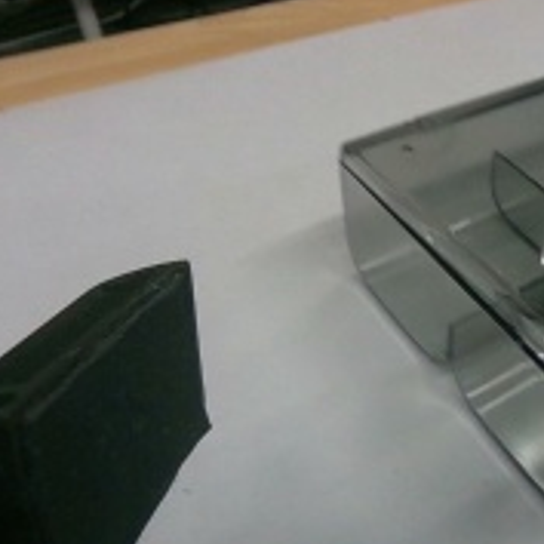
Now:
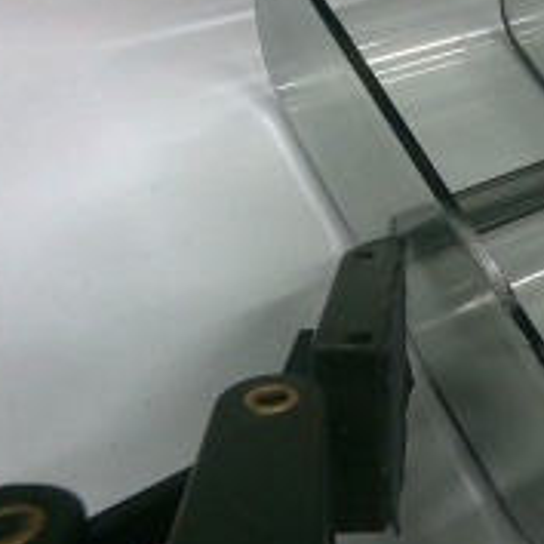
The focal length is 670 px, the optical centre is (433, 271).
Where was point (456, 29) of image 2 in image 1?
[468, 215]
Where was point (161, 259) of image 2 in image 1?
[302, 379]
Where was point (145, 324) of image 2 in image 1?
[299, 417]
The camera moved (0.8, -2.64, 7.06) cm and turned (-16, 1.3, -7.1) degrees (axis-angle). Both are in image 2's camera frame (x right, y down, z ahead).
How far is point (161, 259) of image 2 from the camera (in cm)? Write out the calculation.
In image 1: (302, 379)
Lens distortion: small
Without the rotation = (302, 379) rotated by (16, -1.3, 7.1) degrees = (286, 173)
Disparity in x = 286 - 161 = 125 px
Pixels from centre = 286 - 433 = -147 px
Depth = (focal length · move right - pixels from centre · move ahead) / disparity = (670 · 0.8 - (-147) · 7.06) / 125 = (536 - (-1037.82)) / 125 = 1573.82 / 125 = 12.6 cm
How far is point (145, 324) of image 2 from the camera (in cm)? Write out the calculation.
In image 1: (299, 417)
Lens distortion: small
Without the rotation = (299, 417) rotated by (16, -1.3, 7.1) degrees = (280, 210)
Disparity in x = 280 - 145 = 135 px
Pixels from centre = 280 - 433 = -153 px
Depth = (focal length · move right - pixels from centre · move ahead) / disparity = (670 · 0.8 - (-153) · 7.06) / 135 = (536 - (-1080.18)) / 135 = 1616.18 / 135 = 12.0 cm
